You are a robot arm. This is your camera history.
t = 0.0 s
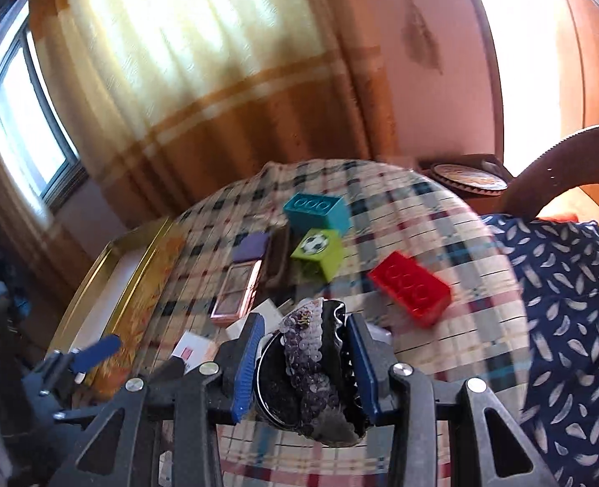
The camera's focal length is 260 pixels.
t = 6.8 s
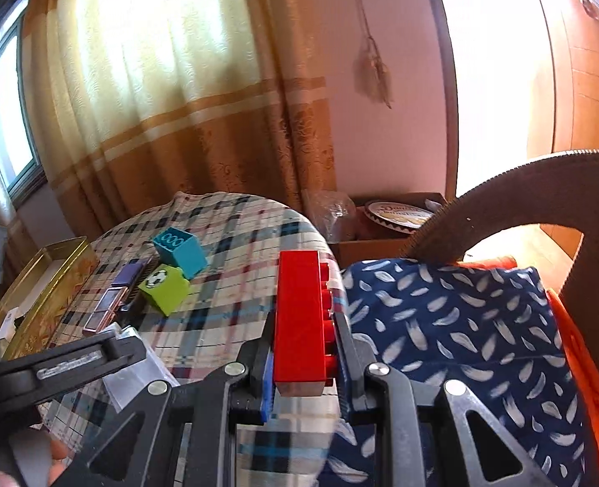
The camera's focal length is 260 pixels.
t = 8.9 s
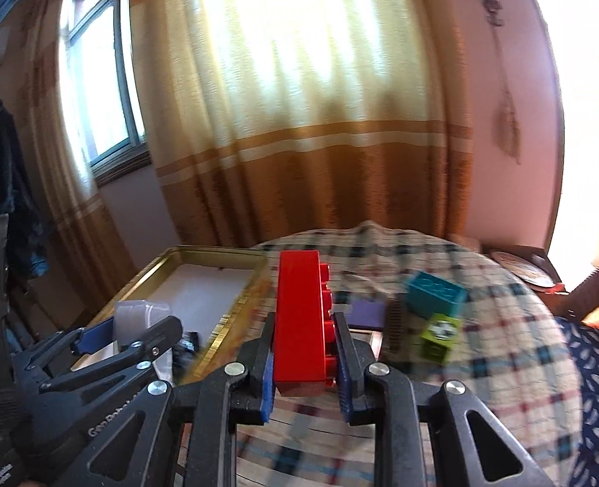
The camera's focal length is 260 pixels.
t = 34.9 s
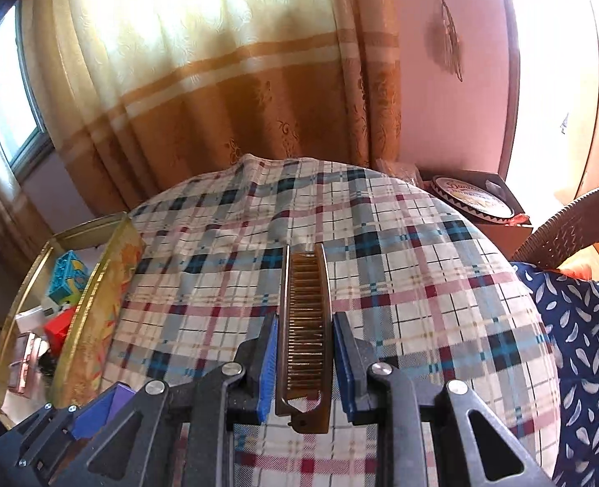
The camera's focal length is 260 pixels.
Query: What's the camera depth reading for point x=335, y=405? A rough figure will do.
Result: 124 mm
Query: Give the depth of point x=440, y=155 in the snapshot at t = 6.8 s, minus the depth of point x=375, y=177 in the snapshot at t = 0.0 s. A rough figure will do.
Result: 480 mm
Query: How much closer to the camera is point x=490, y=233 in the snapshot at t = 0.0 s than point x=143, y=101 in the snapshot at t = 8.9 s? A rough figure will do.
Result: 438 mm
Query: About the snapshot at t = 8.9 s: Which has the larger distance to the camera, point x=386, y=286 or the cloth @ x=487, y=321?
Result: Point x=386, y=286
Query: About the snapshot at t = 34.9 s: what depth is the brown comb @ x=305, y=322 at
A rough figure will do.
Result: 115 mm
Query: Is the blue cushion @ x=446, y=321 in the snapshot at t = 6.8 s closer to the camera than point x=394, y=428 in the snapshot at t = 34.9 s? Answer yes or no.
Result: No
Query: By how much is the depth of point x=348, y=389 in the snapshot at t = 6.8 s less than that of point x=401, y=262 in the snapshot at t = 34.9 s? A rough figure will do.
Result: 114 mm
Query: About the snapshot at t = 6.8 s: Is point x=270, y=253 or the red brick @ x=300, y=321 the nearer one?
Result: The red brick @ x=300, y=321
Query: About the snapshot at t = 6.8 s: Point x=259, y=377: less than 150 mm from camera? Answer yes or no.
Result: Yes
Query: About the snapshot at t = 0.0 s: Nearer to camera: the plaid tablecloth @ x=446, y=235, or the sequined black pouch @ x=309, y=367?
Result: The sequined black pouch
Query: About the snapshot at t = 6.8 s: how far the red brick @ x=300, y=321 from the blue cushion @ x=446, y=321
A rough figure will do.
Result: 197 mm
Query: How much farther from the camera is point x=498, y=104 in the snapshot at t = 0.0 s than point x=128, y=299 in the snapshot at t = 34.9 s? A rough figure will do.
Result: 412 mm
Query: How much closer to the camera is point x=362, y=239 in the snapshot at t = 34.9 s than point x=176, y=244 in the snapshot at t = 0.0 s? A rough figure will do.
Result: 152 mm
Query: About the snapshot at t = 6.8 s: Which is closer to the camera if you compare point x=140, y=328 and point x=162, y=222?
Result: Point x=140, y=328
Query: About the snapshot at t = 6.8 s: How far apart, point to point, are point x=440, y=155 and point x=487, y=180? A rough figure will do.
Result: 636 mm
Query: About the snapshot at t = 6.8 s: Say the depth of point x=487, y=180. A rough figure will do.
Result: 277 mm
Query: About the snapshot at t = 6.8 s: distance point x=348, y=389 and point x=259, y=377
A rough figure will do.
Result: 28 mm
